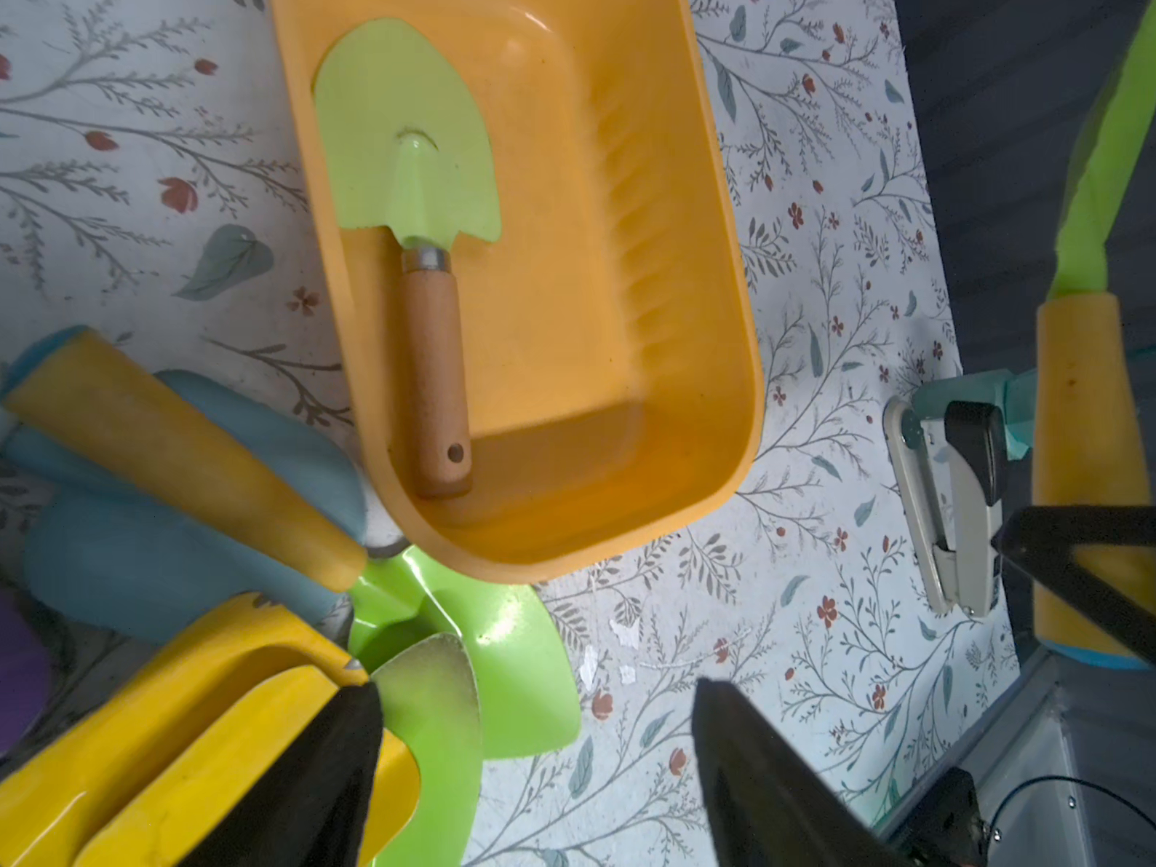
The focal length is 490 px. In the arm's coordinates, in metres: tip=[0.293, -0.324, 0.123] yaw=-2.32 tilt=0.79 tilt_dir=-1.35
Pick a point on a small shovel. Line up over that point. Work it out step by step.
Small shovel: pixel (430, 296)
Spot straight below the gripper: (397, 614)
Offset right in the picture ≈ 0.002 m
Offset up in the picture ≈ 0.107 m
Picture right, in the arm's axes = (cos(yaw), sin(yaw)) = (cos(-2.32), sin(-2.32)) = (-0.681, -0.732)
Picture up, in the arm's axes = (-sin(yaw), cos(yaw)) = (0.732, -0.681)
Move = offset right × picture right + offset up × picture up = 0.002 × (-0.681, -0.732) + 0.107 × (0.732, -0.681) = (0.077, -0.074) m
Goal = tip + move = (0.293, -0.324) + (0.077, -0.074) = (0.370, -0.398) m
Length of the move = √(0.077² + (-0.074)²) = 0.107 m
Lined up before the move (within 0.02 m)? 0.107 ≥ 0.02, so no
